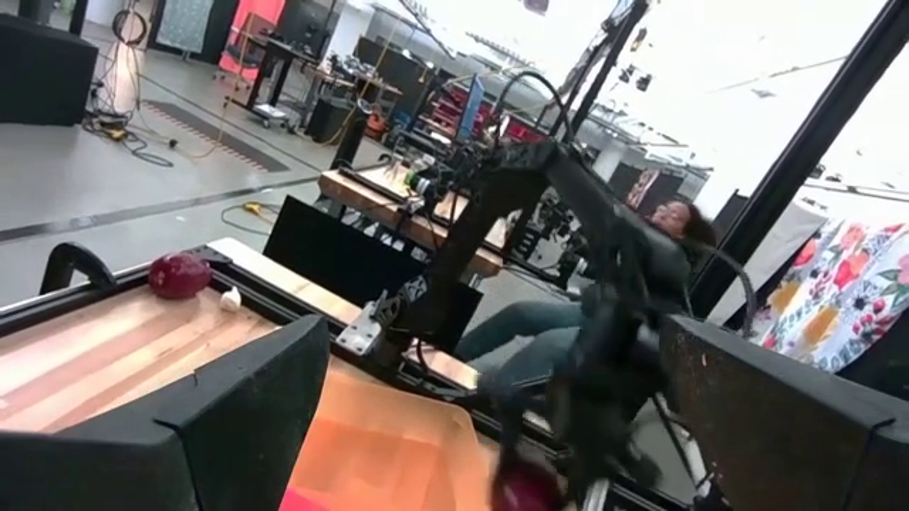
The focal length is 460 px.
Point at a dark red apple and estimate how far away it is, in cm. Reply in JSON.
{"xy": [181, 271], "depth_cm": 66.9}
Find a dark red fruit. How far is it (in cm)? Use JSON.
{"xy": [526, 488], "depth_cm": 42.8}
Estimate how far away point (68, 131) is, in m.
3.09
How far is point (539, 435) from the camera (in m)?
0.76
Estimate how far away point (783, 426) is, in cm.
7.1
